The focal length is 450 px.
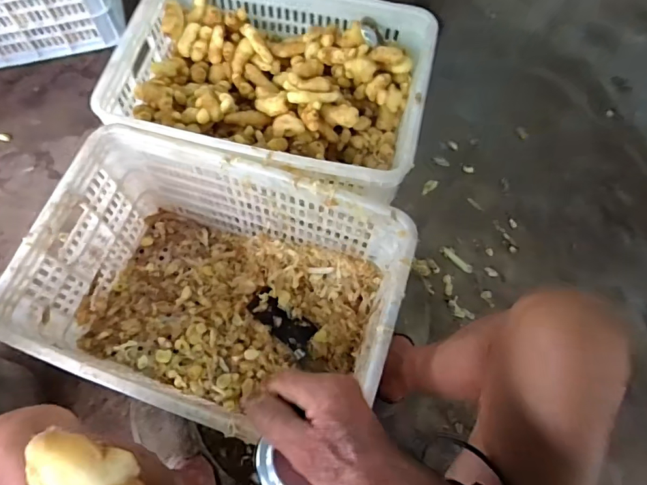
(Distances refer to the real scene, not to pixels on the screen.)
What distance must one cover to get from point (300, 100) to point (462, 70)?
476mm

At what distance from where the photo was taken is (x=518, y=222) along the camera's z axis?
0.981 metres

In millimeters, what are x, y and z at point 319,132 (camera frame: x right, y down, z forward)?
(-9, -200, 822)

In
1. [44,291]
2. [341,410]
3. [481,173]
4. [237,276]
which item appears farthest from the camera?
[481,173]

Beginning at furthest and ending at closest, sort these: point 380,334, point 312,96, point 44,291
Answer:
point 312,96, point 44,291, point 380,334

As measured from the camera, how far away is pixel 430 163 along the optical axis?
3.373 ft

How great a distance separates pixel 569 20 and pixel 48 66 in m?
1.349

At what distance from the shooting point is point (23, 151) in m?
1.013

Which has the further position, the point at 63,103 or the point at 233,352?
the point at 63,103

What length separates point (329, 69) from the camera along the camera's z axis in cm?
88.2

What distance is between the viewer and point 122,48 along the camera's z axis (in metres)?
0.765

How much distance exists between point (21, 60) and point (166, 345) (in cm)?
83.0

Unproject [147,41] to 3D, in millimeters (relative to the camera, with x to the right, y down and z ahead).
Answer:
(-338, -384, 841)

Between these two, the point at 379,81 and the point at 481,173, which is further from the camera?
the point at 481,173

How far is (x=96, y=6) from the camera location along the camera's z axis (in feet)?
3.366

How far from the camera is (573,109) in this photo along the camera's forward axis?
1.112m

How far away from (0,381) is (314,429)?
0.623m

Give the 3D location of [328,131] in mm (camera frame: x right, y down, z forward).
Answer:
(7, -203, 829)

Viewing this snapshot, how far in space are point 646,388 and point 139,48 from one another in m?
1.121

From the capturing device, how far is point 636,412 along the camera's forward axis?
0.891 m

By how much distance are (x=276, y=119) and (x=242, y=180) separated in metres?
0.159

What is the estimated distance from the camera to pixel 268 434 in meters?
0.328

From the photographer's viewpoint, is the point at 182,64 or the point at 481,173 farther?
the point at 481,173
